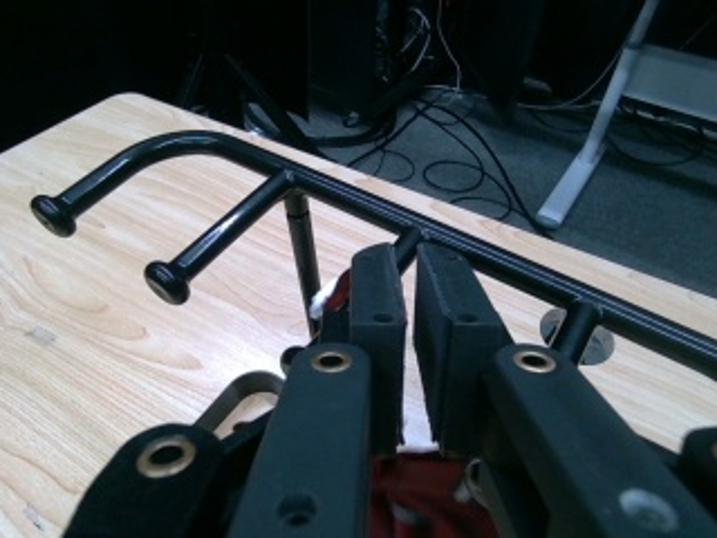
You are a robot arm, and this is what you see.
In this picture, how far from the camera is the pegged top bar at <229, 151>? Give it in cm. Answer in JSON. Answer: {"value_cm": 15.5}
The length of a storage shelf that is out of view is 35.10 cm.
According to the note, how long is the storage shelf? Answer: The storage shelf is 35.10 cm long.
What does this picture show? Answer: It shows a robot gripper's dark jaws in front of a black metal rack with pegs, standing on a light wood-grain table.
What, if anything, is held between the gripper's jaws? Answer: Nothing that can be seen.
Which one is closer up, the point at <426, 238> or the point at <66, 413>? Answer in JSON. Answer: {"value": "point at <426, 238>"}
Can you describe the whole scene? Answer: A dark two-fingered gripper reaches in from the bottom of the view over a table with a light wood-grain top. A glossy black tubular rack with short, round-ended pegs runs across the table, and something red is visible below the jaws. Behind the table, loose cables lie on a dark grey floor near a pale metal leg.
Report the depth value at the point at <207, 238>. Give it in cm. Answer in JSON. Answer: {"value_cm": 12.7}
